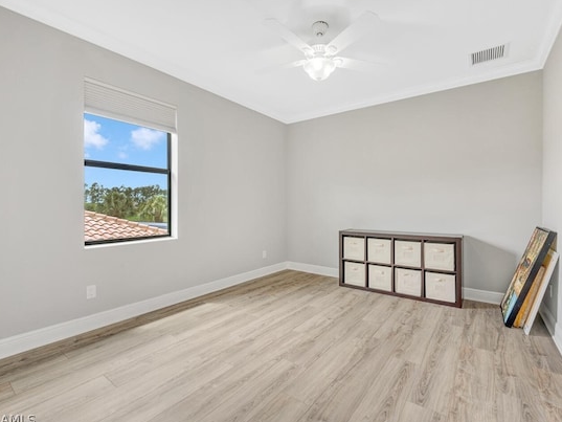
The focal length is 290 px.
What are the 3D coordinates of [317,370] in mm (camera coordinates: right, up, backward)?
(258, -1091, -1980)

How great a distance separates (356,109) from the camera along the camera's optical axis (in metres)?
4.12

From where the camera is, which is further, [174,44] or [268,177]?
[268,177]

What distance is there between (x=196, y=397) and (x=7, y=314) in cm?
163

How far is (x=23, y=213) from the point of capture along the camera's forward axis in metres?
2.31

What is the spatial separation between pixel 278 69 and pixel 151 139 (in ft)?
5.29

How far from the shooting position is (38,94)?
2366 mm

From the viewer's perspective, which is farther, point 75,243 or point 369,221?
point 369,221

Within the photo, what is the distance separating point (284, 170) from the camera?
4.91m

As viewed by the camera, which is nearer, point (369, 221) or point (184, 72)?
point (184, 72)

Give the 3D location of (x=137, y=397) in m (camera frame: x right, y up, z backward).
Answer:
(-0.84, -1.10, -1.77)

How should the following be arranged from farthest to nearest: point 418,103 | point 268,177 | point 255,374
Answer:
point 268,177 → point 418,103 → point 255,374

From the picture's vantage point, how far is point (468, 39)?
2.49 m

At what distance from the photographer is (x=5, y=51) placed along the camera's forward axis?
2.22 meters

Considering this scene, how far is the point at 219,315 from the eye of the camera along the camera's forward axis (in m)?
2.95

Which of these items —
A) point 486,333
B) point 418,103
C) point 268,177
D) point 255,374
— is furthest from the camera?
point 268,177

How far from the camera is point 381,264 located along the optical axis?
11.8 ft

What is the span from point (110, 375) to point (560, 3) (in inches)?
162

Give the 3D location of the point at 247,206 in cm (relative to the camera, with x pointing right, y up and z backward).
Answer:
(-47, 6, -422)

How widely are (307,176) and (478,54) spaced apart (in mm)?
2676

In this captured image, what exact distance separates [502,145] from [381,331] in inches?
96.4

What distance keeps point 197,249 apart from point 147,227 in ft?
2.03

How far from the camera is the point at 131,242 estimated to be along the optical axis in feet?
9.82
